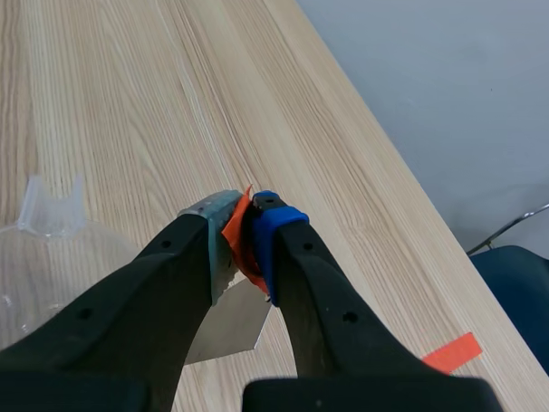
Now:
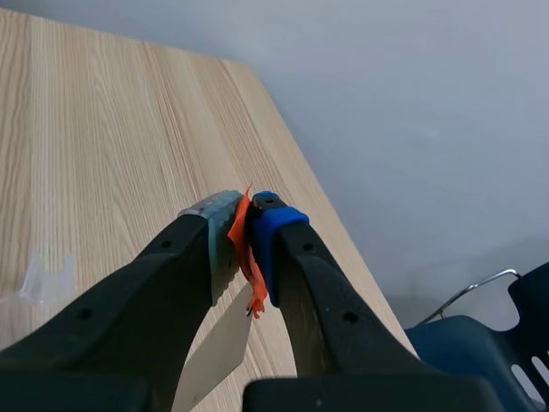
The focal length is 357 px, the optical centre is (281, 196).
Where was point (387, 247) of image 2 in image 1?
[430, 177]
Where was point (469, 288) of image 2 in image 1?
[524, 216]
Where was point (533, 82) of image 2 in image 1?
out of view
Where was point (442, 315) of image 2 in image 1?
[490, 246]
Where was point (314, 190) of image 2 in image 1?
[358, 107]
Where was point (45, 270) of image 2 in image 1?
[59, 202]
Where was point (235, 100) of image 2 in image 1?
[258, 10]
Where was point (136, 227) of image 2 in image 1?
[158, 151]
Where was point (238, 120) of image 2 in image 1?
[265, 32]
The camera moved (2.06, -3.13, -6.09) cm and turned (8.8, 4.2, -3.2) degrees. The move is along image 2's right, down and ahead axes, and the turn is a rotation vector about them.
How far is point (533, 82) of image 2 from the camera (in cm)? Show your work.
Match in image 1: out of view, so can't triangulate
Depth ≈ 67.7 cm
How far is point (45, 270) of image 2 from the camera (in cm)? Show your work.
Match in image 1: (59, 202)
Lens distortion: small
With the camera's turn undone = (59, 202) rotated by (-8.8, -4.2, 3.2) degrees = (16, 245)
Disparity in x = 16 - 45 = -29 px
Pixels from centre = 16 - 281 = -265 px
Depth = (focal length * move right - pixels from centre * move ahead) / disparity = (357 * 2.06 - (-265) * (-6.09)) / (-29) = (735.42 - 1613.85) / (-29) = -878.43 / (-29) = 30.3 cm
